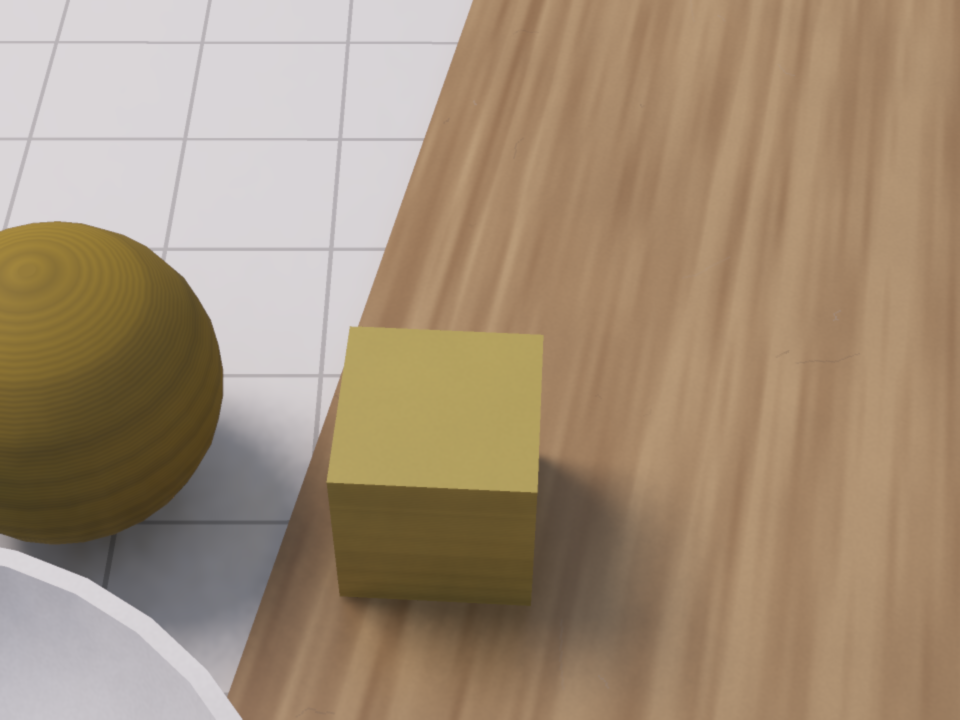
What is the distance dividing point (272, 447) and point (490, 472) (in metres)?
0.07

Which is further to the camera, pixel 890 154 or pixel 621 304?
pixel 890 154

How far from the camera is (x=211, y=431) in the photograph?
0.900 ft

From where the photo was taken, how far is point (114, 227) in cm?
34.2

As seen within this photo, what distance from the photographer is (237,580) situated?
283 millimetres

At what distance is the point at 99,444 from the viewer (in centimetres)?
25.3

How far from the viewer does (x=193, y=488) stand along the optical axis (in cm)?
29.6

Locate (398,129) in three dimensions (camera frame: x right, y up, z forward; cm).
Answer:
(-1.9, 5.4, 36.4)

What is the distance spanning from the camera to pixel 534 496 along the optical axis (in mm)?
252

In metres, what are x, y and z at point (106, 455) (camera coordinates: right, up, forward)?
(-0.061, -0.016, 0.254)

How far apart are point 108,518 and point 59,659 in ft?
0.10

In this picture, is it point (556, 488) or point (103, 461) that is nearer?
point (103, 461)

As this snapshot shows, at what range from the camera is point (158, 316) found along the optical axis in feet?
0.85

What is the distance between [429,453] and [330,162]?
12.0 cm

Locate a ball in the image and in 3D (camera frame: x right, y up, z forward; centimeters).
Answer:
[97, 382], at (-6.1, -0.4, 25.1)

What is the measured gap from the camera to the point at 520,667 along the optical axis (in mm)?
269

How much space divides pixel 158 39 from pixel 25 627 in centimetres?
18.9

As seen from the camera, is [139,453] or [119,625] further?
[139,453]
